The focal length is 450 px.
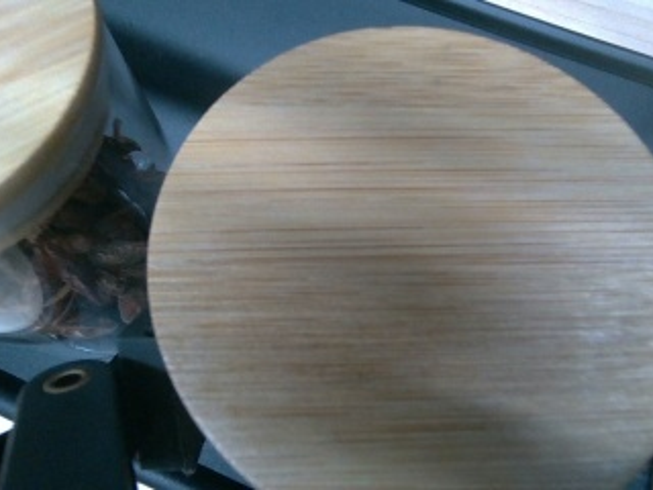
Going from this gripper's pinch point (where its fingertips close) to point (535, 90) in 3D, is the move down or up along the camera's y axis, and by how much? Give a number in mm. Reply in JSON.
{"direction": "up", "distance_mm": 26}

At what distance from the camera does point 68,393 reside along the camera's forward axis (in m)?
0.068

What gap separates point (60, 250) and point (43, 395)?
27 mm

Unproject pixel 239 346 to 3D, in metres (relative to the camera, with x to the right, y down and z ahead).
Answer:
(-0.009, 0.011, 0.048)

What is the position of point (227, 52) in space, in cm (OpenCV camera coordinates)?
(-3.8, -7.4, 17.3)

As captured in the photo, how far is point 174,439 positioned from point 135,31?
0.161 metres

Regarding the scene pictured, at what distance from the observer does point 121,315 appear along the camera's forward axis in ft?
0.362

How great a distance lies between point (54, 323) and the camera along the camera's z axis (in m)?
0.101

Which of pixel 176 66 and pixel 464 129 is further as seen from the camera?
pixel 176 66

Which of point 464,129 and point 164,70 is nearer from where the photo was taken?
point 464,129

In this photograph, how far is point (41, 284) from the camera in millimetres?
85

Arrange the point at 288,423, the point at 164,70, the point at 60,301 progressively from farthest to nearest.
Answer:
the point at 164,70, the point at 60,301, the point at 288,423

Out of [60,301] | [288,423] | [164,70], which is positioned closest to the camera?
[288,423]

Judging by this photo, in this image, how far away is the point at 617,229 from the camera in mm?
50

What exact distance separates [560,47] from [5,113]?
18.5 centimetres

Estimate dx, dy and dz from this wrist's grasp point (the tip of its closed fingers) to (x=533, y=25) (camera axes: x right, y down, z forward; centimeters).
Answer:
(6.8, -9.5, 6.1)

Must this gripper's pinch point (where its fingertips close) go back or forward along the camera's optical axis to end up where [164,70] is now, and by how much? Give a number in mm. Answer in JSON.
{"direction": "forward", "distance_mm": 57}

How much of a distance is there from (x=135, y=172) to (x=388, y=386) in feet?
0.228

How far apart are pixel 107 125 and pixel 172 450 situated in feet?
0.181

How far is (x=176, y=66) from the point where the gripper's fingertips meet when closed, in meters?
0.118

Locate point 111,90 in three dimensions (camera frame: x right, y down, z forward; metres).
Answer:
(-0.034, -0.025, 0.072)

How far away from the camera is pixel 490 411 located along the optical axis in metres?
0.046

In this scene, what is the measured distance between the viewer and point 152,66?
170 mm

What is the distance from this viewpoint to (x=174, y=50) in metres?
0.173

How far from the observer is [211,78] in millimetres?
168

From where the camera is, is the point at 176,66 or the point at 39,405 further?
the point at 176,66
